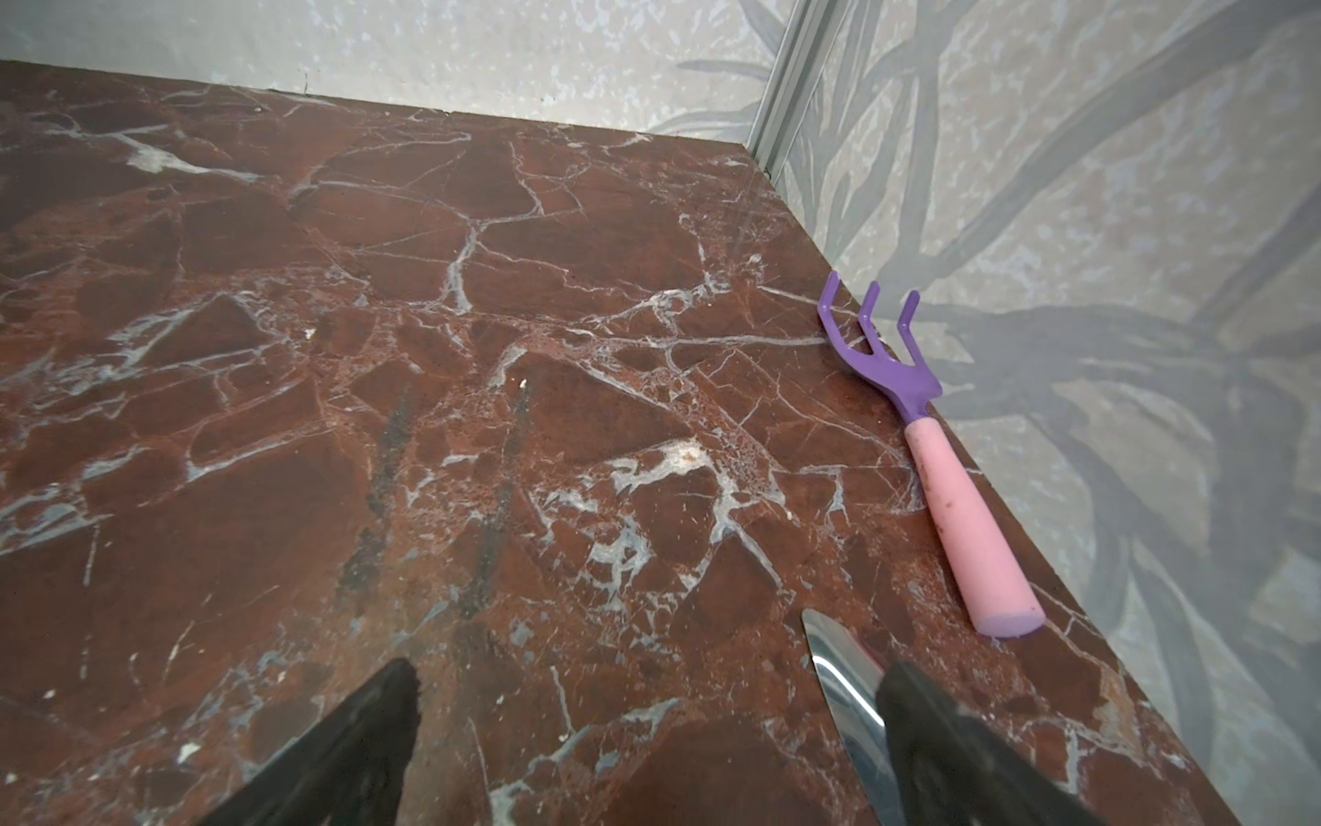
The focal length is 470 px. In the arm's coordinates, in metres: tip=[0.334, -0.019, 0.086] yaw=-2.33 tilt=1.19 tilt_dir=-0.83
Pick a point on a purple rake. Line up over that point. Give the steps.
Purple rake: at (930, 442)
Where the gripper would land: (598, 746)
Gap right in the picture ≈ 0.168 m
Gap up in the picture ≈ 0.125 m
Picture right, in the arm's axes = (cos(yaw), sin(yaw)) = (cos(-2.33), sin(-2.33)) = (-0.688, -0.725)
Picture up, in the arm's axes = (-sin(yaw), cos(yaw)) = (0.725, -0.688)
Move = gap right × picture right + gap up × picture up = 0.168 × (-0.688, -0.725) + 0.125 × (0.725, -0.688) = (-0.025, -0.208) m
New position = tip + move = (0.334, -0.019) + (-0.025, -0.208) = (0.309, -0.227) m
Length of the move = √((-0.025)² + (-0.208)²) = 0.209 m
Lined up already (within 0.02 m)? 0.209 ≥ 0.02, so no
